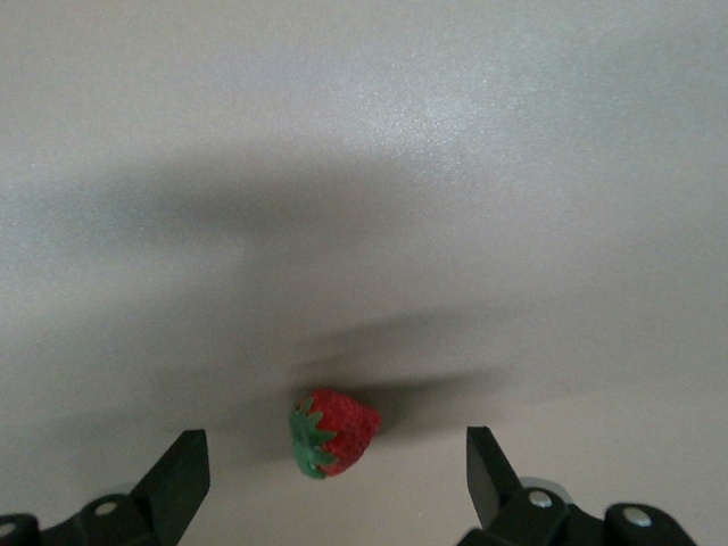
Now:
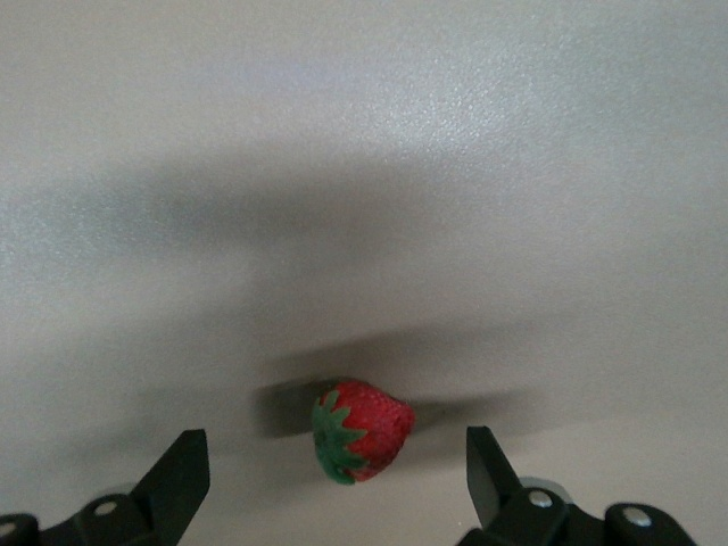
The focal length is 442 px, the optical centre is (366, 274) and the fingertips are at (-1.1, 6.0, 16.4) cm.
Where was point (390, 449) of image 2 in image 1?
[357, 448]
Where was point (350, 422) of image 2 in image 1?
[322, 425]
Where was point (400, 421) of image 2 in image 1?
[367, 424]
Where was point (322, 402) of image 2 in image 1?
[299, 407]
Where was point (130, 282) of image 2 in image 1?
[129, 273]
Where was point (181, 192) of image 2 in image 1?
[180, 188]
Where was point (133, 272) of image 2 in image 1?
[134, 260]
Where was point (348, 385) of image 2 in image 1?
[321, 392]
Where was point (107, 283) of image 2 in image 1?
[108, 273]
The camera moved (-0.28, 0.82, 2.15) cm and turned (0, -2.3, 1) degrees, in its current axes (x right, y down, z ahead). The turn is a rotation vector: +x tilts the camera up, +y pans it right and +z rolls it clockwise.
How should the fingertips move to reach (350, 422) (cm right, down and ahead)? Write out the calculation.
Same point in image 1: (322, 425)
Lens distortion: small
Corrected for the turn = (322, 425) rotated by (0, 2.3, -1) degrees = (342, 425)
Parallax in x = 342 - 350 = -8 px, too small to triangulate
Estimated depth ≈ 13.9 cm
Right of the camera = (x - centre x) × depth / focal length = (350 - 366) × 13.9 / 442 = -0.5 cm
Down from the camera = (y - centre y) × depth / focal length = (422 - 274) × 13.9 / 442 = 4.7 cm
Offset = (right, down, depth) - fingertips = (-0.5, 4.7, 13.9) - (-1.1, 6.0, 16.4) = (0.6, -1.3, -2.5) cm
Between the fingers? maybe
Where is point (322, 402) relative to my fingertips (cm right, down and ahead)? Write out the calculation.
Same point in image 1: (299, 407)
Lens distortion: small
Corrected for the turn = (299, 407) rotated by (0, 2.3, -1) degrees = (319, 407)
Parallax in y = 407 - 402 = 5 px, too small to triangulate
Estimated depth ≈ 14.8 cm
Right of the camera = (x - centre x) × depth / focal length = (322 - 366) × 14.8 / 442 = -1.5 cm
Down from the camera = (y - centre y) × depth / focal length = (402 - 274) × 14.8 / 442 = 4.3 cm
Offset = (right, down, depth) - fingertips = (-1.5, 4.3, 14.8) - (-1.1, 6.0, 16.4) = (-0.4, -1.7, -1.6) cm
Between the fingers? no
